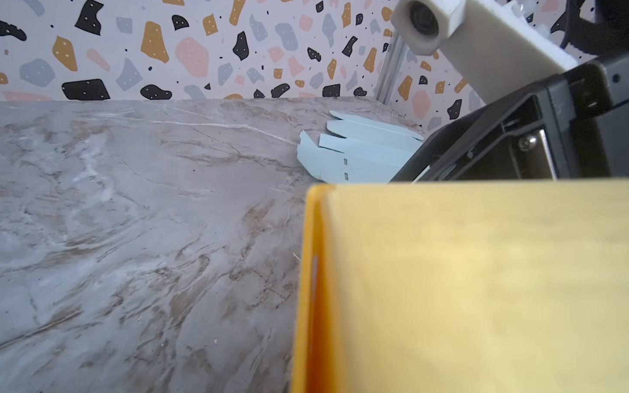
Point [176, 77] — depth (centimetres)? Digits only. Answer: 54.2
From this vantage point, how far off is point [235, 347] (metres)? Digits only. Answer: 0.207
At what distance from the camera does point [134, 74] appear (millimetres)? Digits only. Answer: 503
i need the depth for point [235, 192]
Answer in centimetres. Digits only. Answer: 35.4
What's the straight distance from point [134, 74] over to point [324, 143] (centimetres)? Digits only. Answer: 33.1
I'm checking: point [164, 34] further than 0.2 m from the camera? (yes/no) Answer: Yes
